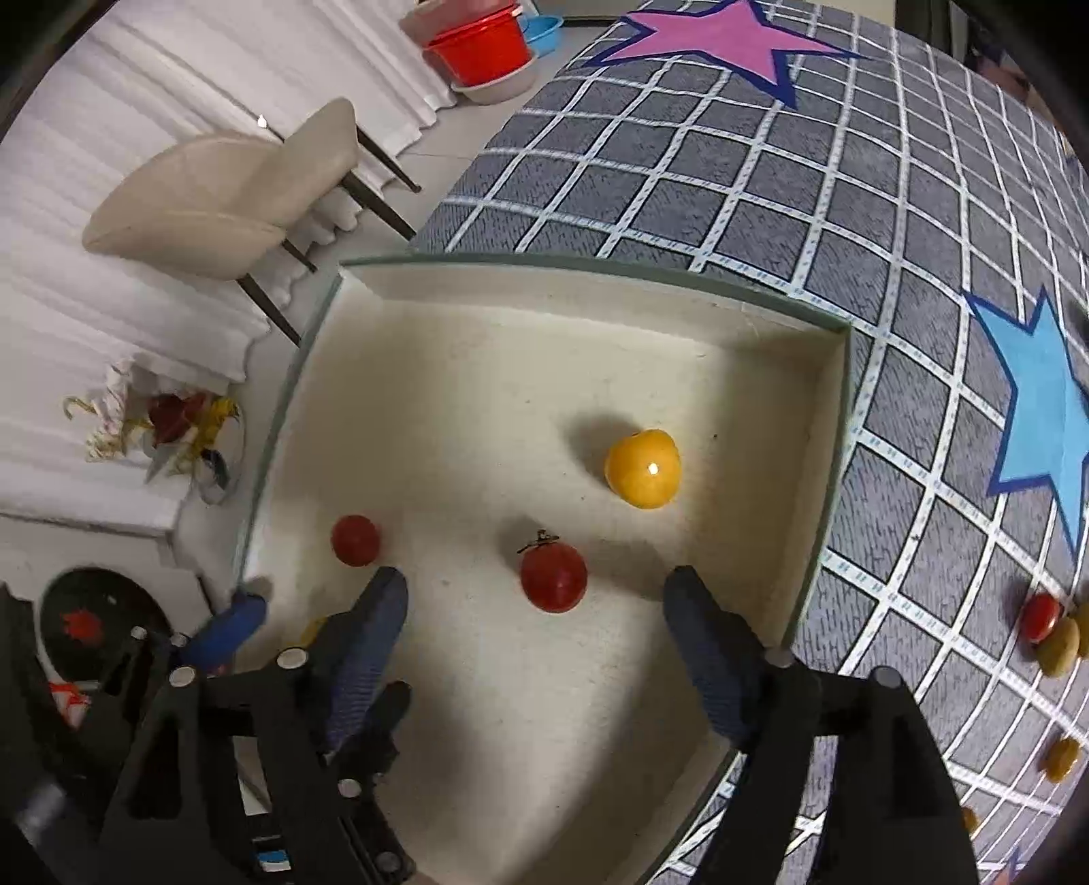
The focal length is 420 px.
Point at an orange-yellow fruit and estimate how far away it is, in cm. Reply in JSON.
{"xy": [644, 468], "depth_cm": 11.3}
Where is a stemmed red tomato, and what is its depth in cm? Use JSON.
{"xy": [553, 576], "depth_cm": 11.7}
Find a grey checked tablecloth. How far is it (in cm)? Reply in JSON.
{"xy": [681, 171], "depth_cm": 15.1}
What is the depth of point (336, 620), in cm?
8.5
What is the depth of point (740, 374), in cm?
12.8
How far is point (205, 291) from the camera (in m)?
0.941
